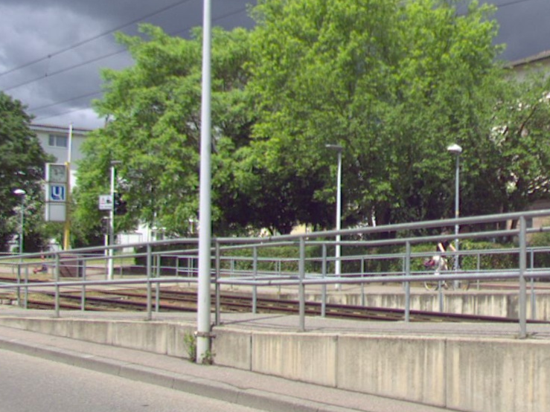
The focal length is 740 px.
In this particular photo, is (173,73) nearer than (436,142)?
No

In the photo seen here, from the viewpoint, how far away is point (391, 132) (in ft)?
76.5

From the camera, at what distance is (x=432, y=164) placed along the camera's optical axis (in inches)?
860

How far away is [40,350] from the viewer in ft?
33.0

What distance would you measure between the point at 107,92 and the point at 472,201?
1577cm

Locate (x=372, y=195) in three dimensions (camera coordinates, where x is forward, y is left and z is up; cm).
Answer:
(2272, -304, 33)

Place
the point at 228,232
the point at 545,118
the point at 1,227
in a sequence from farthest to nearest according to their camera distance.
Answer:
the point at 1,227 → the point at 228,232 → the point at 545,118

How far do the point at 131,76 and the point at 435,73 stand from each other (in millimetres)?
12405

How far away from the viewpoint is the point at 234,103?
30.8 m

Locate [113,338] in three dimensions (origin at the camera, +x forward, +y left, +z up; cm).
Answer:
(948, 194, -158)

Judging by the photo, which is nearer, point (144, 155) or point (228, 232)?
point (144, 155)

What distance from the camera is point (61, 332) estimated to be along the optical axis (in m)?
10.3

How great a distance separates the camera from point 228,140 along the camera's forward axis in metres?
35.2

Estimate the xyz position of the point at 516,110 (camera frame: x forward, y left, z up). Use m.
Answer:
(21.90, -7.35, 2.85)

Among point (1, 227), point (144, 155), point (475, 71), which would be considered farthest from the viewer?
point (1, 227)

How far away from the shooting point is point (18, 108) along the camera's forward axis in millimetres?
58246

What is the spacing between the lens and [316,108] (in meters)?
24.3

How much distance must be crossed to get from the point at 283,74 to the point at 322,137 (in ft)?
15.5

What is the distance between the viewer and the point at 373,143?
23.1 meters

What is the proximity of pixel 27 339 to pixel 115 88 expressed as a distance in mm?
20865

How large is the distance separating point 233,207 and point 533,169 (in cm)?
1614

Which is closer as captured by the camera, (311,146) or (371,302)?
(371,302)

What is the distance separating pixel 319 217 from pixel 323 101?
10.4m
